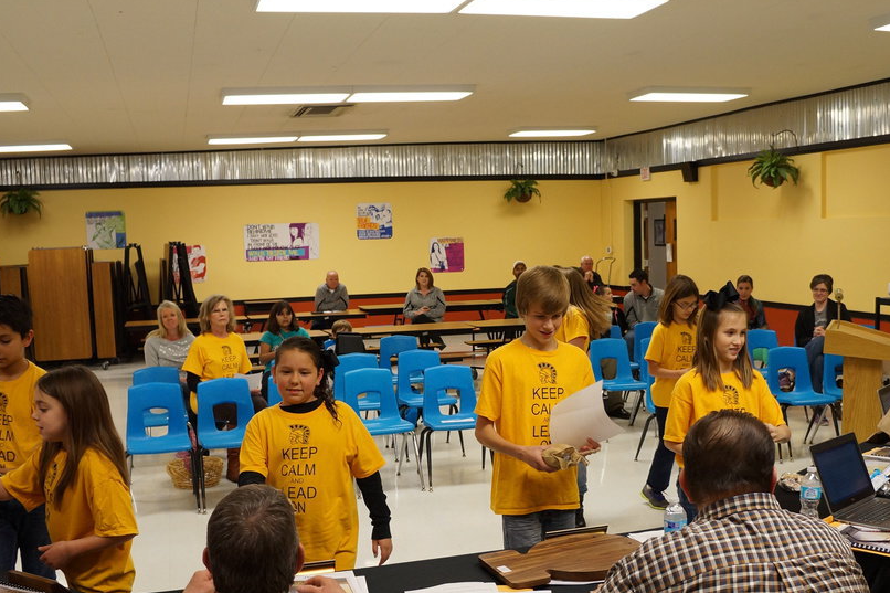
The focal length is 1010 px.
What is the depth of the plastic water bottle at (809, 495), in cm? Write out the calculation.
Endpoints: (814, 467), (807, 516)
True span ~ 18.3 cm
Span in the image = sqrt((814 - 807)**2 + (516 - 467)**2) = 49 px
Depth = focal length * true span / span in the image = 1010 * 18.3 / 49 = 377.2 cm
